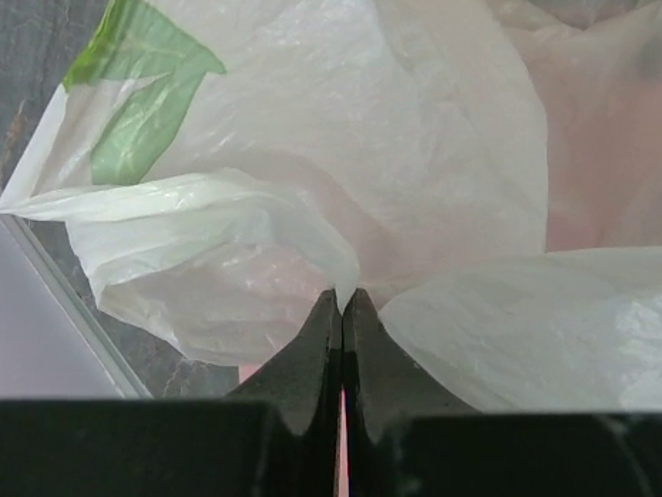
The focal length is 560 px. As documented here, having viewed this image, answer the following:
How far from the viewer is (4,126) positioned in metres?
0.402

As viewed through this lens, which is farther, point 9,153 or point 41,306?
point 41,306

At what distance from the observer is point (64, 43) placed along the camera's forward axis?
360 millimetres

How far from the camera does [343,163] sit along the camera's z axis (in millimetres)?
182

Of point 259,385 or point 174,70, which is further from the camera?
point 174,70

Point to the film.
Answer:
[343,301]

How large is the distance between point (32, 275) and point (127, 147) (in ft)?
1.153

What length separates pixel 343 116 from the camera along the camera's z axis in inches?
7.32

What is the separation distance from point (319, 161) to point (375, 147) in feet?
0.062

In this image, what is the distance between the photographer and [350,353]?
101mm

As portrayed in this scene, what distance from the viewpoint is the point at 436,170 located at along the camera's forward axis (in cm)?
17.8

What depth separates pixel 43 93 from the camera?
378 mm

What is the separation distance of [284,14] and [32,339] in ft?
1.219

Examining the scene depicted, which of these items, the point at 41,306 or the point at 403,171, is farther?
the point at 41,306

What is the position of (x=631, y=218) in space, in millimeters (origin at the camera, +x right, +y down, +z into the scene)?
(120, -12, 218)

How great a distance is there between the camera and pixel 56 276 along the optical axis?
0.412m

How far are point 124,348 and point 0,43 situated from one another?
0.750ft

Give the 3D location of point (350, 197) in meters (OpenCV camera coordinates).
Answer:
(0.006, -0.016, 0.178)
